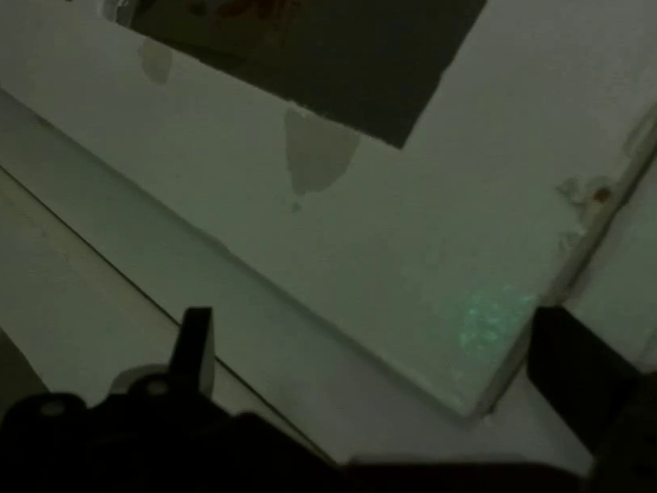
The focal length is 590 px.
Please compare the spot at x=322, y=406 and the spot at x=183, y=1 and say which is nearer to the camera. the spot at x=322, y=406
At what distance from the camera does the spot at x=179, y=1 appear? 0.35 m
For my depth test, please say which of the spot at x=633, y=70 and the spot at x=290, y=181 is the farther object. the spot at x=290, y=181
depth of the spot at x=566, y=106 0.17 m
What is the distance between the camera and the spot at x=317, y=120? 0.21 m
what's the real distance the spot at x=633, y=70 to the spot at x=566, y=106 0.02 m
